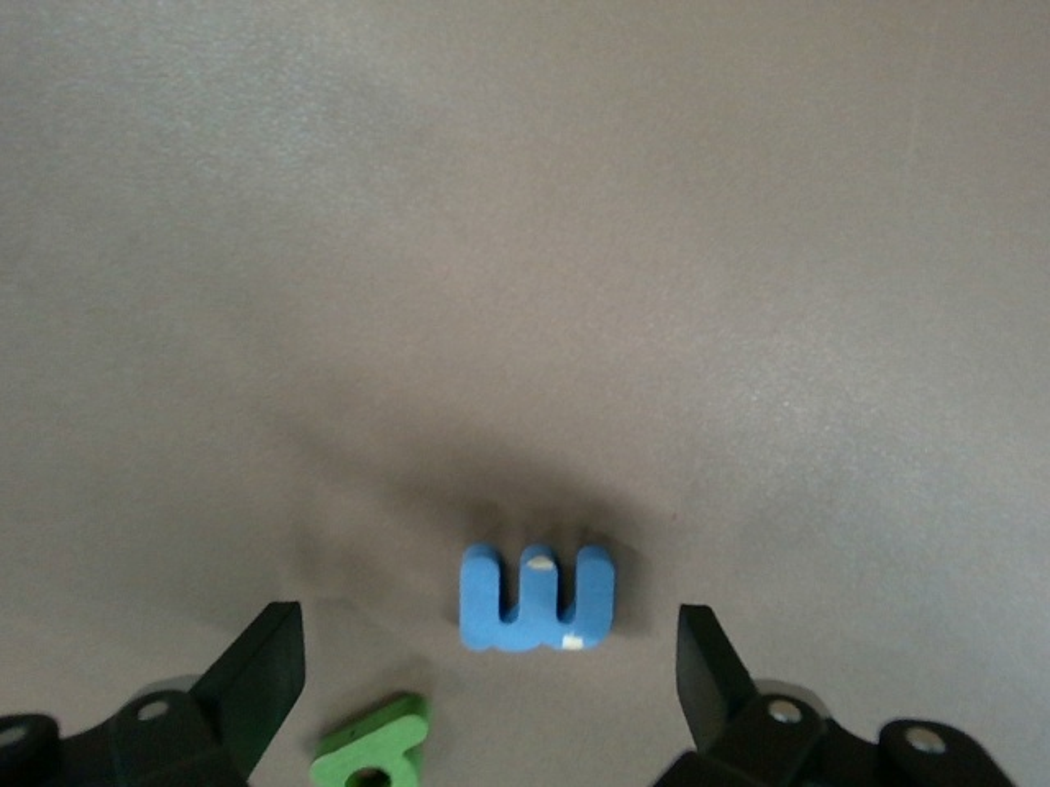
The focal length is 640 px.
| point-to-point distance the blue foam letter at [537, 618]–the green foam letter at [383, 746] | 0.050 m |
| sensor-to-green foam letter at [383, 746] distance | 0.156 m |
